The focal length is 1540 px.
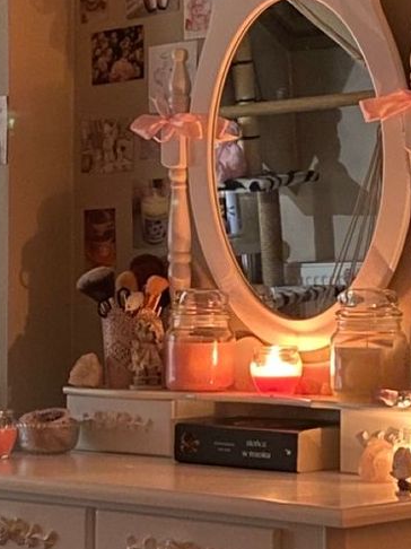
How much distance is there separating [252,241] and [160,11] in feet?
1.52

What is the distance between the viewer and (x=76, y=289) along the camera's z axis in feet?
8.97

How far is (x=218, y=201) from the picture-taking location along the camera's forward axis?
2477 millimetres

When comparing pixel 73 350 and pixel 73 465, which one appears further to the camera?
pixel 73 350

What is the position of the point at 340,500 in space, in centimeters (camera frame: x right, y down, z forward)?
(16, 28, 187)

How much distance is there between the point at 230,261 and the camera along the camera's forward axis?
2459mm

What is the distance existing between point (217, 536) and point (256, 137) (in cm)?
75

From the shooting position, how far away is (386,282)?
227 cm

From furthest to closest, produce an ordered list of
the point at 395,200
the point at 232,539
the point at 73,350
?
the point at 73,350 > the point at 395,200 > the point at 232,539

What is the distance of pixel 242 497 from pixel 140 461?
1.52 ft

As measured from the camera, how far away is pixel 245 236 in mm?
2447

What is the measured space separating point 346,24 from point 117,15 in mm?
537

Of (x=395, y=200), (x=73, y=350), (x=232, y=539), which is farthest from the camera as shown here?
(x=73, y=350)

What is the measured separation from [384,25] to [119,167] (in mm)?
616

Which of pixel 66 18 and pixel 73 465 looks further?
pixel 66 18

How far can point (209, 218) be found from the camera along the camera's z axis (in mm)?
2485

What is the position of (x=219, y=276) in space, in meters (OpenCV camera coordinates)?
(0.02, 0.00, 2.47)

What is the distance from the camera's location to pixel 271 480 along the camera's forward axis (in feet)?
6.84

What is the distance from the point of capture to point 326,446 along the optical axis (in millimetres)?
2185

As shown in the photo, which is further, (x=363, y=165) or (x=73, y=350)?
(x=73, y=350)

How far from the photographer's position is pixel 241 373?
2.43 m

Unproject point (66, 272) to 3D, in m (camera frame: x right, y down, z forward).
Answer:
(-0.25, 0.00, 2.73)

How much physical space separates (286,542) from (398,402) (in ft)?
1.00
